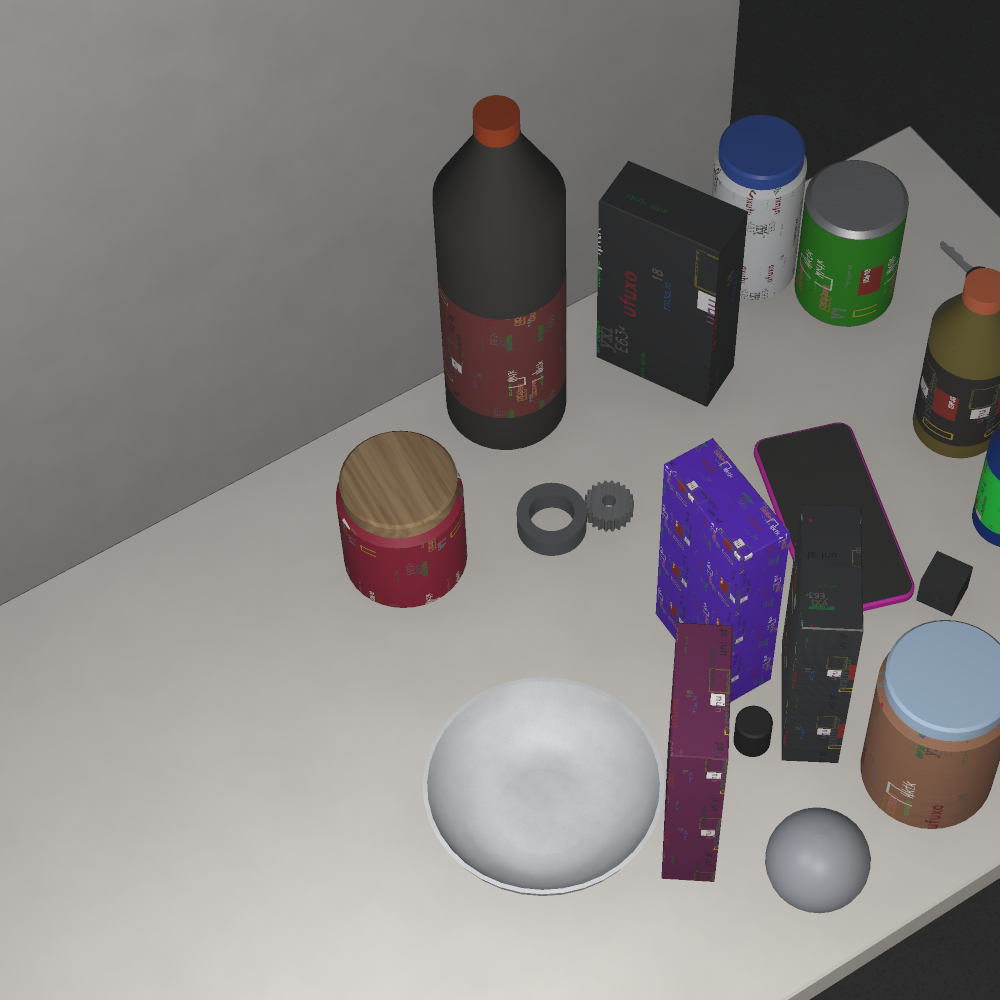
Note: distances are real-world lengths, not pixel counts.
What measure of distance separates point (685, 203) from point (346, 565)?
1.120ft

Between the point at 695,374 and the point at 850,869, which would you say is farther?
the point at 695,374

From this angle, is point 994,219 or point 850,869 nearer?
point 850,869

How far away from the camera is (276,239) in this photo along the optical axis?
2044 millimetres

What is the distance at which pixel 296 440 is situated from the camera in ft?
7.457

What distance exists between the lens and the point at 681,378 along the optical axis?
1.834 meters

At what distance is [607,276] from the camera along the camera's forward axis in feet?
5.860

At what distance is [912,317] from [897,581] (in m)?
0.238

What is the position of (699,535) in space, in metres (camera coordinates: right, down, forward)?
(0.126, 0.022, 1.599)

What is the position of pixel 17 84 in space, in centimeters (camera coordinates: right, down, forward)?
(-33.5, -28.8, 175.5)

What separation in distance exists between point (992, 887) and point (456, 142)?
917 mm

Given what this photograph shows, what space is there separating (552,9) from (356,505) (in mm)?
545

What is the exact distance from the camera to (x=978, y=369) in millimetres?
1726

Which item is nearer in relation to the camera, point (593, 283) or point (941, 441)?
point (941, 441)

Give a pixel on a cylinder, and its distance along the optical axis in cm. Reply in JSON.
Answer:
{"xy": [753, 731], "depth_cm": 166.6}

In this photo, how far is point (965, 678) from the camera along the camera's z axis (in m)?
1.564

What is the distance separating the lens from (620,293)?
1.794 metres

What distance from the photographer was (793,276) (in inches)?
75.22
